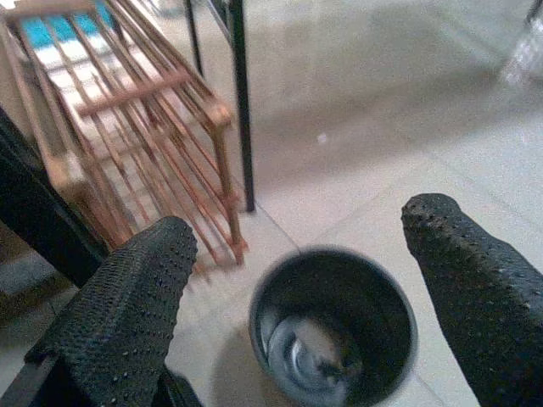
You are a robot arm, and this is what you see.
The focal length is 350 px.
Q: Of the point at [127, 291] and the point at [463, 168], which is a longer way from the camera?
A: The point at [463, 168]
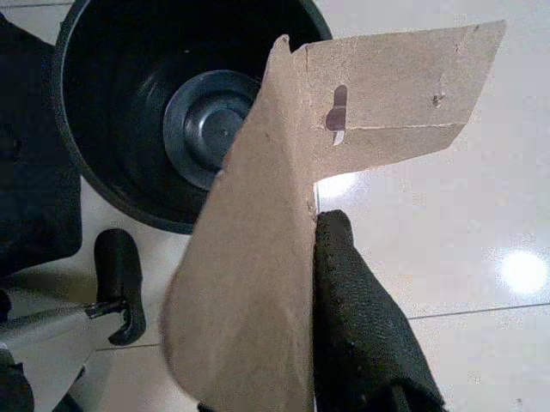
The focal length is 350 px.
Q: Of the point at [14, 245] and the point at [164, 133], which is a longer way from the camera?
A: The point at [164, 133]
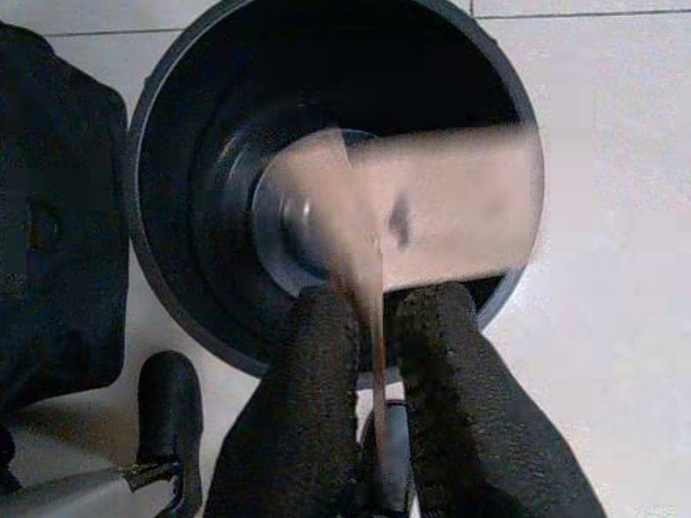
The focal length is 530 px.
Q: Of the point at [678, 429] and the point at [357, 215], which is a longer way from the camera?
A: The point at [678, 429]
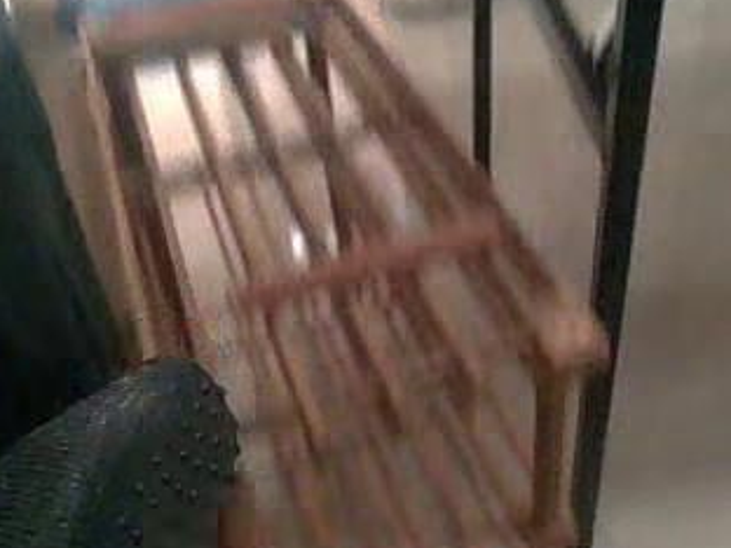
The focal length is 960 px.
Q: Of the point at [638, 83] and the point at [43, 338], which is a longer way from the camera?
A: The point at [638, 83]
